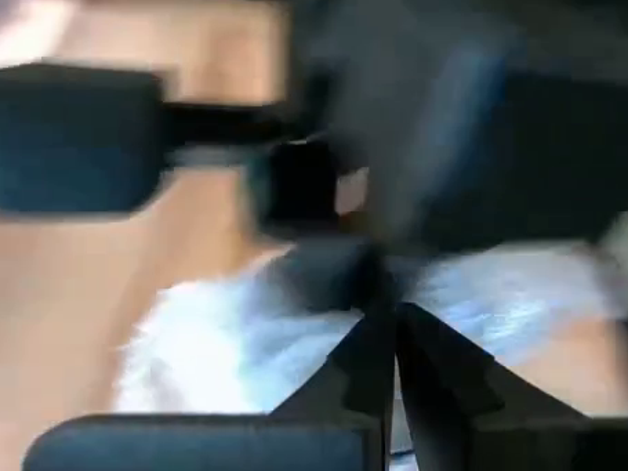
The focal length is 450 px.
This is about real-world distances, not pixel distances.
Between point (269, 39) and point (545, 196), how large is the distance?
40.4 centimetres

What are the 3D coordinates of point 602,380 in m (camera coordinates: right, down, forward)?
(0.169, 0.085, 0.245)

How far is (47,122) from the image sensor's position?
100mm

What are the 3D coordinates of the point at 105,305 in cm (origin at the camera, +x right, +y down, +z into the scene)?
(-12.0, 4.1, 26.9)

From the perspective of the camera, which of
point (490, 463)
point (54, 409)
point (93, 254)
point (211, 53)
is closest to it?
point (490, 463)

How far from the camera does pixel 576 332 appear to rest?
26.2 cm

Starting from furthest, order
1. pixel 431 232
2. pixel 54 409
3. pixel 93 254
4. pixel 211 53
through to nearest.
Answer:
pixel 211 53 > pixel 93 254 > pixel 54 409 > pixel 431 232

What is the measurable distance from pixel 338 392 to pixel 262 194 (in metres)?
0.079

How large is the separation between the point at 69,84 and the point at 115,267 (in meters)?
0.205

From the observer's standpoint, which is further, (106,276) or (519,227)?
(106,276)

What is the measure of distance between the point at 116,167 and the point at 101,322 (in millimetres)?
185

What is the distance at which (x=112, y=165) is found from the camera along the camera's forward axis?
10.6 centimetres

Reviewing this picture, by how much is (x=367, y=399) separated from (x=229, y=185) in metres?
0.278

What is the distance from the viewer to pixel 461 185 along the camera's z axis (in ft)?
0.230

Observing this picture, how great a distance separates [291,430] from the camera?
0.113 ft

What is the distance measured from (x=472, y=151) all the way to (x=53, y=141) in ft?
0.288

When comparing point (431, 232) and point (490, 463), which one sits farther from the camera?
point (431, 232)

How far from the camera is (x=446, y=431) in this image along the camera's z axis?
0.065 metres

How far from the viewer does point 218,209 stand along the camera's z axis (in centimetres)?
31.2

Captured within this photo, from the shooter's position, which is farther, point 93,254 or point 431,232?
point 93,254

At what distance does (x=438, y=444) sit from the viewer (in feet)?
0.228

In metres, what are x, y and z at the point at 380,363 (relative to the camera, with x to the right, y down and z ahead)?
(0.011, 0.021, 0.071)

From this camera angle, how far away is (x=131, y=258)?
0.288 m
